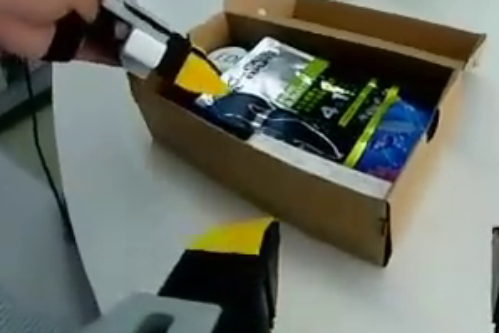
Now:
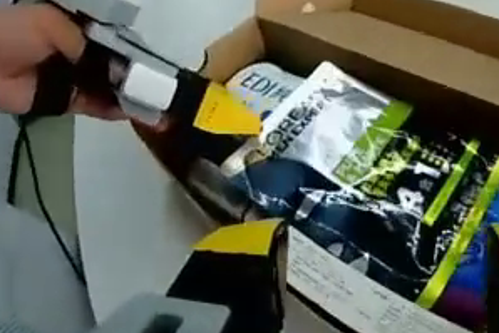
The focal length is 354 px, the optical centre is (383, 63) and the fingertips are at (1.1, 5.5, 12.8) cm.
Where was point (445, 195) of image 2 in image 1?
[353, 109]
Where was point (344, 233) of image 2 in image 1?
[284, 133]
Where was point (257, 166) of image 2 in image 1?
[221, 99]
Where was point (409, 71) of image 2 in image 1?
[335, 37]
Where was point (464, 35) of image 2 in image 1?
[379, 30]
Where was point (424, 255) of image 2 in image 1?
[340, 146]
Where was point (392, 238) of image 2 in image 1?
[317, 136]
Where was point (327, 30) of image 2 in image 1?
[277, 20]
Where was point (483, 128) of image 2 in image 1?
[386, 73]
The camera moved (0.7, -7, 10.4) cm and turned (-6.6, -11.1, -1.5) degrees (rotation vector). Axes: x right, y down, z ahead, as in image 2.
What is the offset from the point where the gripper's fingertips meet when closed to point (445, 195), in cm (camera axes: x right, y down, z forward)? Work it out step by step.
Match in image 1: (353, 109)
Lens distortion: small
With the camera's turn undone = (353, 109) rotated by (6.6, 11.1, 1.5) degrees = (421, 68)
Parallax in y = 68 - 195 = -127 px
Pixels from centre = 68 - 63 = 5 px
Depth = (focal length × move down - pixels from centre × move ahead) / parallax = (354 × (-7) - 5 × 10.4) / (-127) = (-2478 - 52) / (-127) = -2530 / (-127) = 19.9 cm
Right of the camera ≈ 3.7 cm
Down from the camera ≈ 7.9 cm
From the fingertips = (right, down, depth) - fingertips = (3.7, 7.9, 19.9) - (1.1, 5.5, 12.8) = (2.6, 2.4, 7.1) cm
Between the fingers? no
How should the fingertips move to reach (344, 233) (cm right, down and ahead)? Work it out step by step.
Match in image 1: (284, 133)
Lens distortion: too large to triangulate
Depth ≈ 17.8 cm
Right of the camera ≈ -2.2 cm
Down from the camera ≈ 9.4 cm
From the fingertips = (right, down, depth) - fingertips = (-2.2, 9.4, 17.8) - (1.1, 5.5, 12.8) = (-3.3, 3.9, 5.0) cm
Between the fingers? no
